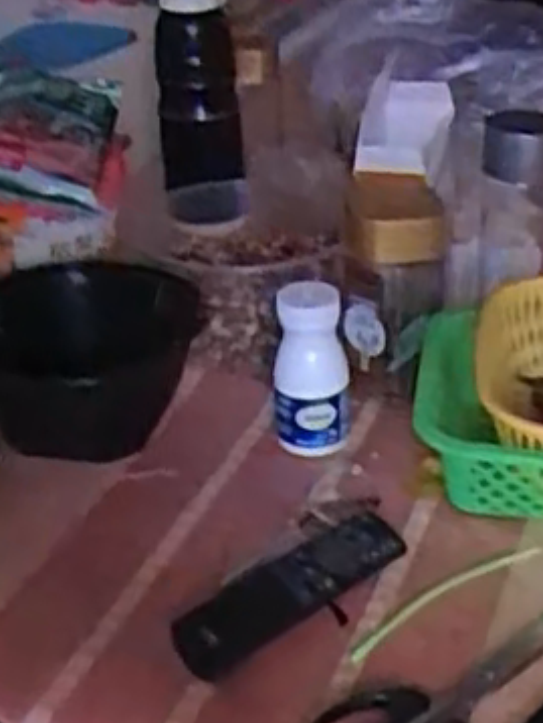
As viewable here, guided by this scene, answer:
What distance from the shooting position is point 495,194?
0.952m

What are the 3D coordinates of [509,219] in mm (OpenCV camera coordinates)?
(197, -118, 990)

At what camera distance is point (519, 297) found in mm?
829

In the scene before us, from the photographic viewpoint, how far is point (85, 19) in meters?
1.375

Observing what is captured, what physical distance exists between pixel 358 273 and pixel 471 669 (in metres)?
0.302

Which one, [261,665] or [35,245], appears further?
[35,245]

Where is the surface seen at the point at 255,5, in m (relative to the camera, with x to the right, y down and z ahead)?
(-0.025, -0.573, 1.946)

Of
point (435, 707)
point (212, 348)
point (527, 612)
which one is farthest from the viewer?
point (212, 348)

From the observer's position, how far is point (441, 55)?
4.007 feet

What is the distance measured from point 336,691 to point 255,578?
0.085 metres

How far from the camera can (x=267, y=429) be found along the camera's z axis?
32.74 inches

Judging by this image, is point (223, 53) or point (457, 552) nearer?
point (457, 552)

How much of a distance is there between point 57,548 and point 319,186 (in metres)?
0.418

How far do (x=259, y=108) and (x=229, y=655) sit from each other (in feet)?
2.191

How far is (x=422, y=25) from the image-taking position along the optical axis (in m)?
1.217

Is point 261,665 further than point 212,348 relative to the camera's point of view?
No

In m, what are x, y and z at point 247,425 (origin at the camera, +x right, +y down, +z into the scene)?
(-0.016, 0.043, 0.835)

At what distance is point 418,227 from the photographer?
775 millimetres

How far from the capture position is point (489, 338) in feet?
2.725

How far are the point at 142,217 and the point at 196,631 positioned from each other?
0.555 m

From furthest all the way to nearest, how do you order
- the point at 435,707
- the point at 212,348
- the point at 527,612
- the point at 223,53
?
the point at 223,53 → the point at 212,348 → the point at 527,612 → the point at 435,707

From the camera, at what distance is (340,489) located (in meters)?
0.746

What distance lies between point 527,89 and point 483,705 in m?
0.730
